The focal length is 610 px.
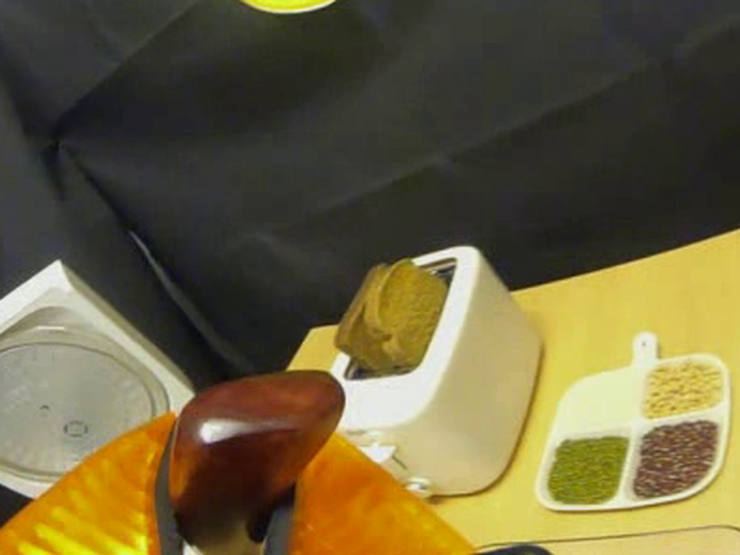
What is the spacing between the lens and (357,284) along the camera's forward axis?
3.030 ft

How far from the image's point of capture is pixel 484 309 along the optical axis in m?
0.526

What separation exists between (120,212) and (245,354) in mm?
389

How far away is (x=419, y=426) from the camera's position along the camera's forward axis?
17.83 inches

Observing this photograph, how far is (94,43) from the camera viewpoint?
760 mm

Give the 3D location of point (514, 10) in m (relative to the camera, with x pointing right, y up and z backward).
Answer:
(0.171, 0.309, -0.578)

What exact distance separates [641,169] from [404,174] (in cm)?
30.5

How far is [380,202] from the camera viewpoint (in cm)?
81.1

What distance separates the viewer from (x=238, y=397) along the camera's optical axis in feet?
0.340

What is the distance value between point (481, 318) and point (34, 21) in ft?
2.697

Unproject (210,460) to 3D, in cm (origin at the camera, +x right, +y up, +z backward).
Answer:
(-2.5, -3.7, -9.9)

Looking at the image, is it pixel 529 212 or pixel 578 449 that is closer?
pixel 578 449

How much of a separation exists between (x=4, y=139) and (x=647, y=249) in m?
0.983

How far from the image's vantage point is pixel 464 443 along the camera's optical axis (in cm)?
47.9

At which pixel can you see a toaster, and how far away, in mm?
[447, 363], 466 mm

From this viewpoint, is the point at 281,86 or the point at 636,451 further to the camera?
the point at 281,86

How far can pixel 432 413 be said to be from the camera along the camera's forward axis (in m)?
0.451
